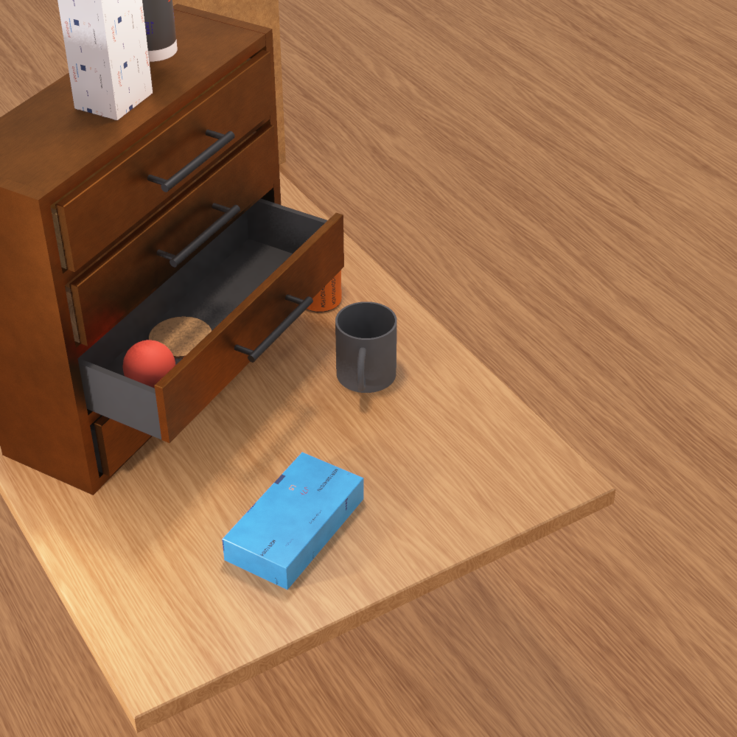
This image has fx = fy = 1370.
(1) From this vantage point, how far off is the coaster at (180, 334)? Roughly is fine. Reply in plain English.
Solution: It's roughly 1.8 meters from the lens.
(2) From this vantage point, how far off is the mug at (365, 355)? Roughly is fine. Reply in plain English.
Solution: It's roughly 1.9 meters from the lens.
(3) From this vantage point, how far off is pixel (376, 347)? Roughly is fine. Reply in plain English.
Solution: It's roughly 1.9 meters from the lens.
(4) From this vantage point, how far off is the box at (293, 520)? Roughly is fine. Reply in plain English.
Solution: It's roughly 1.7 meters from the lens.
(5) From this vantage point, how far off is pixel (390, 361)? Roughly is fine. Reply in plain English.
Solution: It's roughly 1.9 meters from the lens.
